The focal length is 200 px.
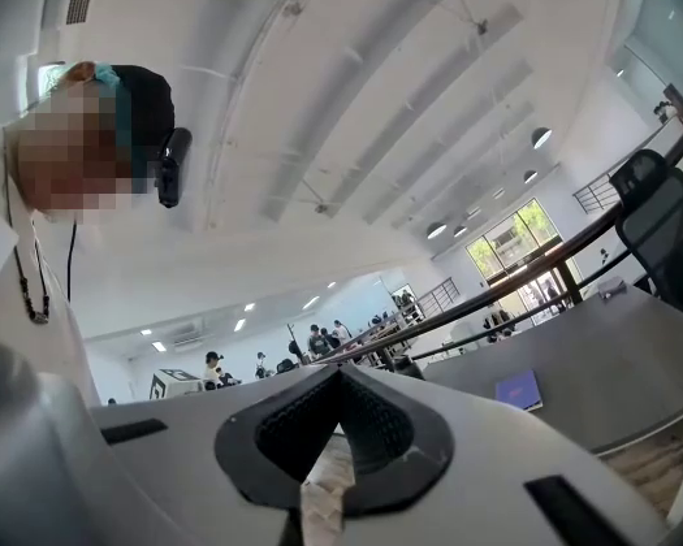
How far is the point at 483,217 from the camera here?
582.3cm

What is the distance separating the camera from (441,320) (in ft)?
4.00

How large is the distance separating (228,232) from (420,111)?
12.633 feet

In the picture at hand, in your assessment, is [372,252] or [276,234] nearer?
[276,234]

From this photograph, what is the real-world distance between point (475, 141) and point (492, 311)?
5.54m

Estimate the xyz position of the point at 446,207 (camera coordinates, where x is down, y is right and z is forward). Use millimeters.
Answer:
(-2137, 3435, 5794)

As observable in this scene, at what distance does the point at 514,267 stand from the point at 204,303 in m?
8.27

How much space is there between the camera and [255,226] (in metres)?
3.29

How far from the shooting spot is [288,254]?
3500 millimetres

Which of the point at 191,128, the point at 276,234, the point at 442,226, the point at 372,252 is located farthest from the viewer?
the point at 372,252

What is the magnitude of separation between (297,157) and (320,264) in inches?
77.86

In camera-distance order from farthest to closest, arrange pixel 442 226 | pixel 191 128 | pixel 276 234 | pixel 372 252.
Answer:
pixel 372 252
pixel 442 226
pixel 276 234
pixel 191 128

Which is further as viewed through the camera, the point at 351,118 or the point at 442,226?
the point at 442,226

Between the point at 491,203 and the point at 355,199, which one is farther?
the point at 491,203

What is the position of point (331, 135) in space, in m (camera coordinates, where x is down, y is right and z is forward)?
(-1.906, -0.145, 2.404)

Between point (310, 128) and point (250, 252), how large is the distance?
211.2 centimetres

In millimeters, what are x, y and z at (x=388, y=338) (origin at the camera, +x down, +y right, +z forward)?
(545, 387, 1565)

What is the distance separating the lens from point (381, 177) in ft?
13.25

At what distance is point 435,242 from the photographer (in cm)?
681.4

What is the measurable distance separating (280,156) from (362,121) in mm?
1429

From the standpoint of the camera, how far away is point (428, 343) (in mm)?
4597

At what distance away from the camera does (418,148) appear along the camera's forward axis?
362.8 cm

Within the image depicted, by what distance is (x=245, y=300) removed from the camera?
265.6cm
